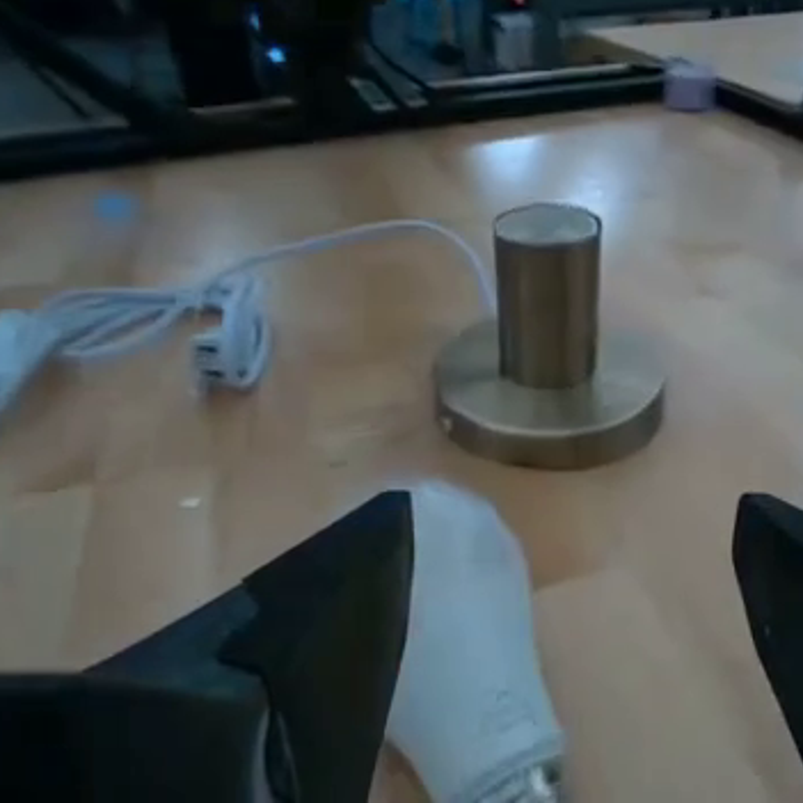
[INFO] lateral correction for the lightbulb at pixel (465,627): left
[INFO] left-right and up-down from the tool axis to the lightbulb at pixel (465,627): left: 19 mm / down: 55 mm
